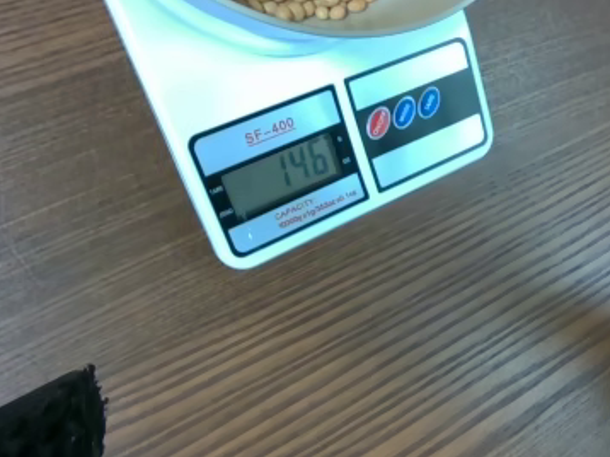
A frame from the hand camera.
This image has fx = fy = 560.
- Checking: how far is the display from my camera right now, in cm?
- 23.9cm.
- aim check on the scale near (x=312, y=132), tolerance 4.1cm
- Yes.
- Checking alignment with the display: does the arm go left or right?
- Left.
